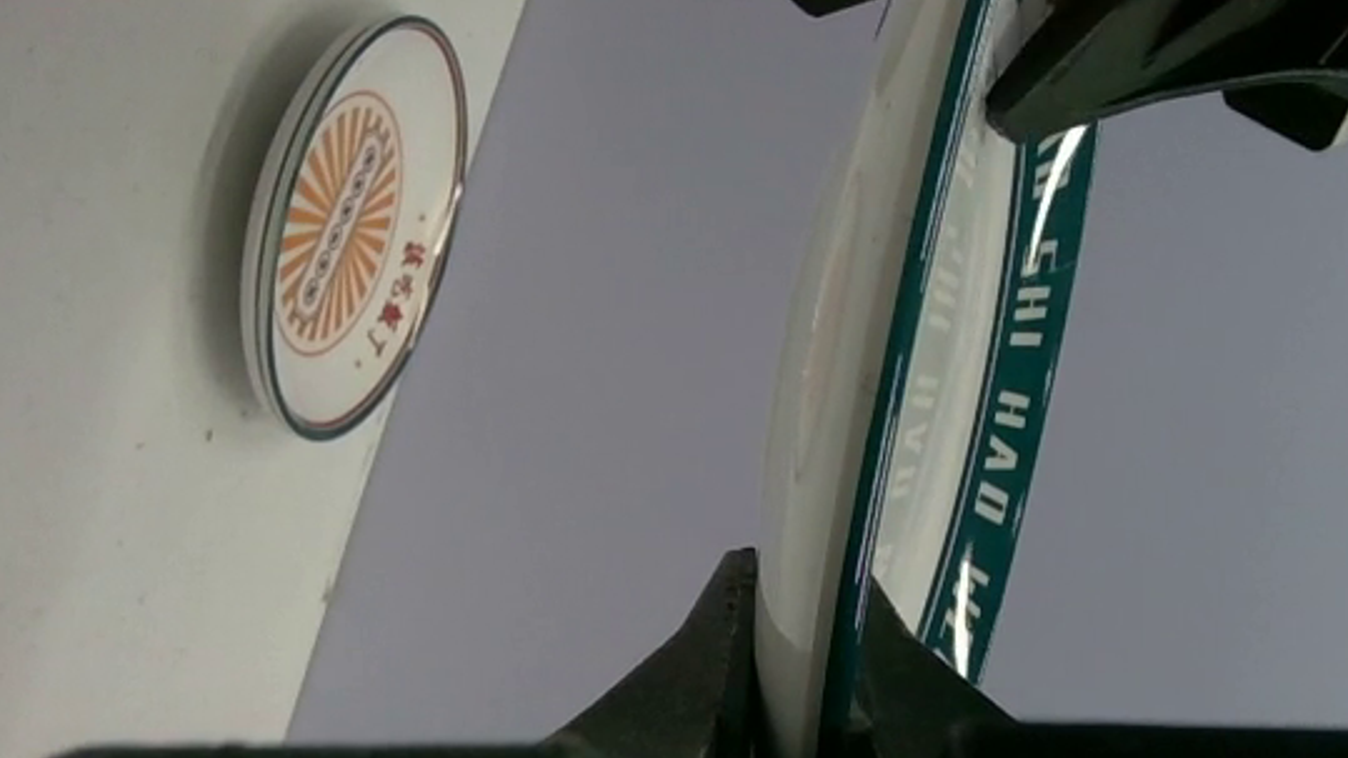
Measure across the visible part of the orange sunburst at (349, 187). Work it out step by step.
True size ~ 12.2 cm
Edges: (308, 353), (372, 95)
Size in pixels = sqrt((372 - 308)**2 + (353 - 95)**2) = 266 px
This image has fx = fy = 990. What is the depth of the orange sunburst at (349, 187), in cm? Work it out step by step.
Distance = focal length * true size / size in pixels = 990 * 12.2 / 266 = 45.4 cm
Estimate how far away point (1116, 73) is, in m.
0.185
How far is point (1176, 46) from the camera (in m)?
0.189
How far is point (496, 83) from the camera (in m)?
0.640
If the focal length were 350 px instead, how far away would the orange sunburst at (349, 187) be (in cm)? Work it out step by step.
Distance = focal length * true size / size in pixels = 350 * 12.2 / 266 = 16.1 cm
